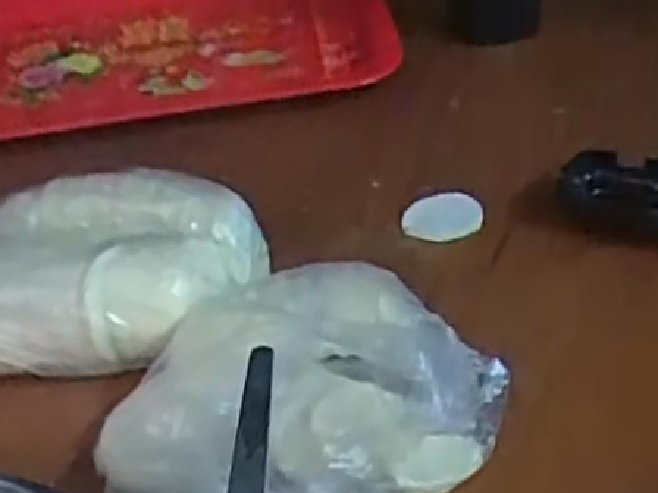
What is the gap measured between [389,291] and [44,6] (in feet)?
1.99

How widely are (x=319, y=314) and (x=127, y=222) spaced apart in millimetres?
148

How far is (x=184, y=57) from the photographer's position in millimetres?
871

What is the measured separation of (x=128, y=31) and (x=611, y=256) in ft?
1.66

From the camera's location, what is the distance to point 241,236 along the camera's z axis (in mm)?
556

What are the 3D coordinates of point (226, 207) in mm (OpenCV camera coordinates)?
(-54, -21, 557)

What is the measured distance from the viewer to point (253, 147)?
80.6 centimetres

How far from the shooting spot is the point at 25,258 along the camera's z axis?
530mm

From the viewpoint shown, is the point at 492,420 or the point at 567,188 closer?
the point at 492,420

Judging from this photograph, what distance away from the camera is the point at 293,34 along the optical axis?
0.86m

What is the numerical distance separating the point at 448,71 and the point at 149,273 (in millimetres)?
336

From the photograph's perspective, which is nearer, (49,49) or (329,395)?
(329,395)

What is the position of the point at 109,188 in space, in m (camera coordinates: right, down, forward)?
(-0.116, -0.031, 0.559)

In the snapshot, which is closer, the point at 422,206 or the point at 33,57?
the point at 422,206

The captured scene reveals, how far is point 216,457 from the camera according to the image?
43.2 centimetres

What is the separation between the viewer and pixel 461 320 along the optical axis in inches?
23.85

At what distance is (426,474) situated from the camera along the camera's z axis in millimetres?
441

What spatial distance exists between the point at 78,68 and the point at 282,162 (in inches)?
7.79

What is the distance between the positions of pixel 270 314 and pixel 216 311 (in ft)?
0.16

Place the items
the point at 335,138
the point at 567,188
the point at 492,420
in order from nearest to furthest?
the point at 492,420 → the point at 567,188 → the point at 335,138

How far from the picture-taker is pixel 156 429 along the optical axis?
0.44m

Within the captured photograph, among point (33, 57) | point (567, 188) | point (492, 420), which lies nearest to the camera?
point (492, 420)

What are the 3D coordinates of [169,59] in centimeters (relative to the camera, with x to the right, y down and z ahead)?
(-13.1, -15.5, 87.2)
